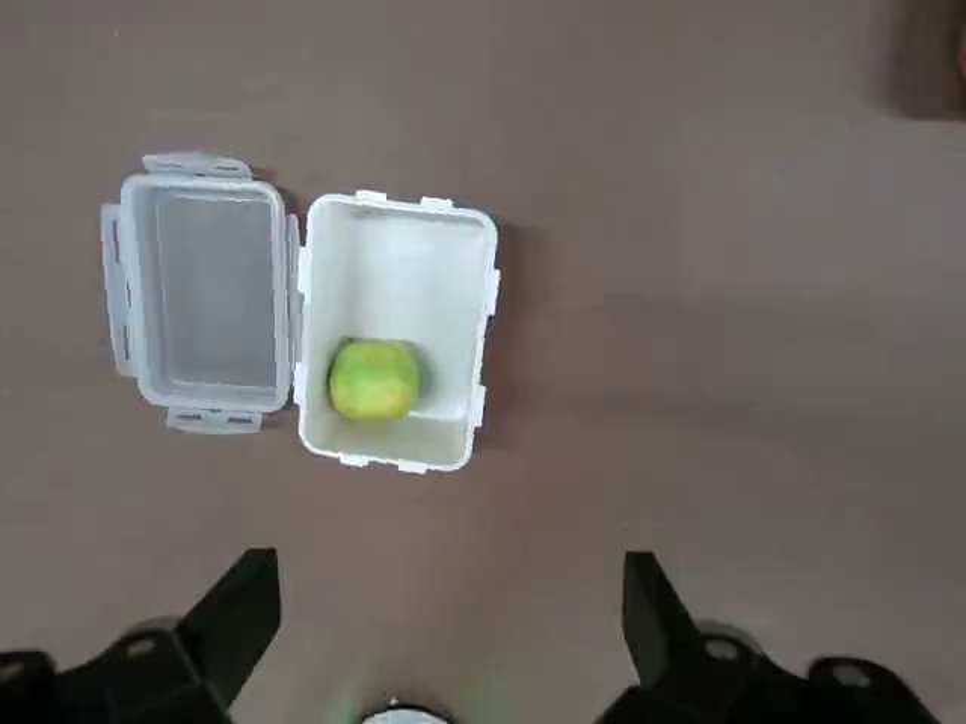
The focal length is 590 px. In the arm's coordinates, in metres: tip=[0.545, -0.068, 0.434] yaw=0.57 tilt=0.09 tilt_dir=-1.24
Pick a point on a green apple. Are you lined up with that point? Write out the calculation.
Green apple: at (373, 376)
Where the gripper would land: (493, 329)
Error right in the picture ≈ -0.102 m
Error up in the picture ≈ -0.030 m
Picture right, in the arm's axes = (cos(yaw), sin(yaw)) = (cos(0.57), sin(0.57)) = (0.842, 0.540)
Picture up, in the arm's axes = (-sin(yaw), cos(yaw)) = (-0.540, 0.842)
Move = error right × picture right + error up × picture up = -0.102 × (0.842, 0.540) + (-0.030) × (-0.540, 0.842) = (-0.070, -0.080) m
Goal = tip + move = (0.545, -0.068) + (-0.070, -0.080) = (0.475, -0.148) m
Length of the move = √((-0.070)² + (-0.080)²) = 0.106 m
Lined up (within 0.02 m)? 0.106 ≥ 0.02, so no
